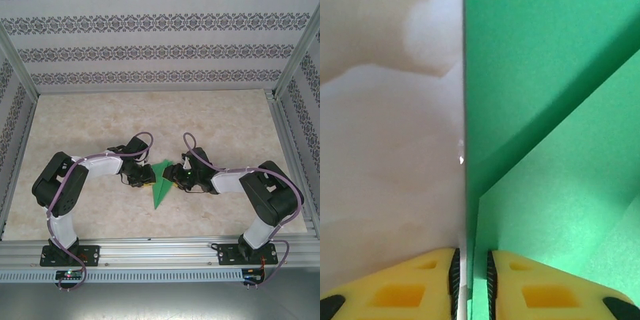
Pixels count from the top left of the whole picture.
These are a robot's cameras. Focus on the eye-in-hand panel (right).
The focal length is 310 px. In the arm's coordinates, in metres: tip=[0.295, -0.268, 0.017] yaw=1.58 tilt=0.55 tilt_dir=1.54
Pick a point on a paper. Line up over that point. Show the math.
Paper: at (579, 116)
Going straight down, the gripper lands at: (472, 263)
Error right in the picture ≈ 0.034 m
Error up in the picture ≈ 0.041 m
Picture right, in the arm's axes = (cos(yaw), sin(yaw)) = (cos(1.58), sin(1.58)) = (-0.009, 1.000)
Picture up, in the arm's axes = (-sin(yaw), cos(yaw)) = (-1.000, -0.009)
Move = error right × picture right + error up × picture up = 0.034 × (-0.009, 1.000) + 0.041 × (-1.000, -0.009) = (-0.041, 0.034) m
Goal = tip + move = (0.295, -0.268) + (-0.041, 0.034) = (0.254, -0.234) m
Distance to move = √((-0.041)² + 0.034²) = 0.053 m
Lined up to begin with (within 0.02 m)? 0.053 ≥ 0.02, so no
